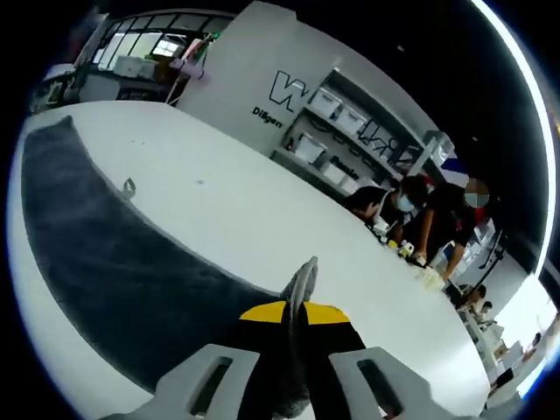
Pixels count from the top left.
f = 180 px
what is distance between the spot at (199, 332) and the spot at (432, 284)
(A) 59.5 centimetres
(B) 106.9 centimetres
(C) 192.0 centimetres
B
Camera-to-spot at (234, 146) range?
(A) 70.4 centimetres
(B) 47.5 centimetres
A
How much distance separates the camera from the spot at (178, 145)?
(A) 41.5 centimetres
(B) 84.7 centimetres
A
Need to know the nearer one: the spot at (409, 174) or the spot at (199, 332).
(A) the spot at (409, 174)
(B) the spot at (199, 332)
B
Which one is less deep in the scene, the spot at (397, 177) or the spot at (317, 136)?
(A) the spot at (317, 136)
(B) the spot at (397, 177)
B
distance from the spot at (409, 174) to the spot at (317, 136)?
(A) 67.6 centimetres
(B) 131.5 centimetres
B
